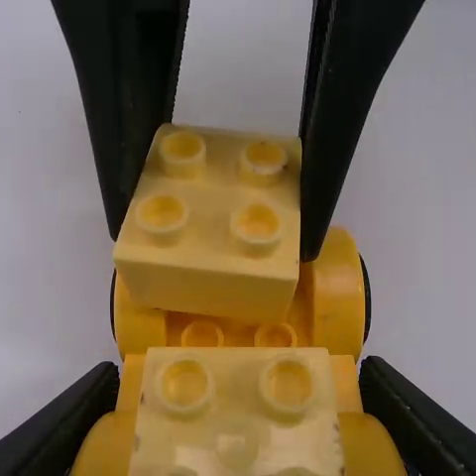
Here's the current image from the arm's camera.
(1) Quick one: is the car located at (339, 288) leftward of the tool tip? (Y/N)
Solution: N
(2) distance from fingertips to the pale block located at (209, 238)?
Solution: about 4.4 centimeters
